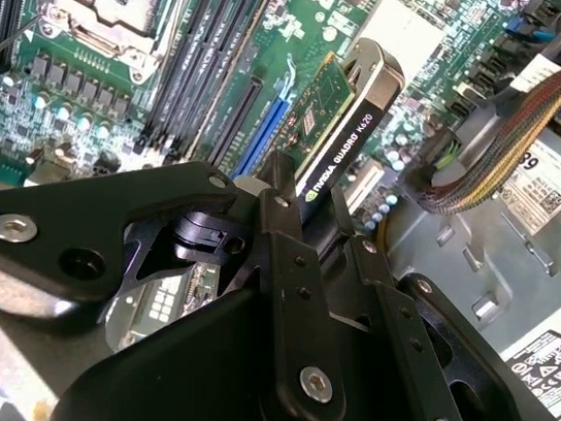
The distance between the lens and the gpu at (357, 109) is 12.5 cm.
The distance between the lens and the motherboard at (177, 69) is 25.4 cm.
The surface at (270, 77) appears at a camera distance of 25.9 cm.
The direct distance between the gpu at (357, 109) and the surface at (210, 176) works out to 5.0 cm.
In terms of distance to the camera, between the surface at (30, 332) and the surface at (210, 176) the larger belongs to the surface at (210, 176).
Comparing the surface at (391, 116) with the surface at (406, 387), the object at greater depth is the surface at (391, 116).
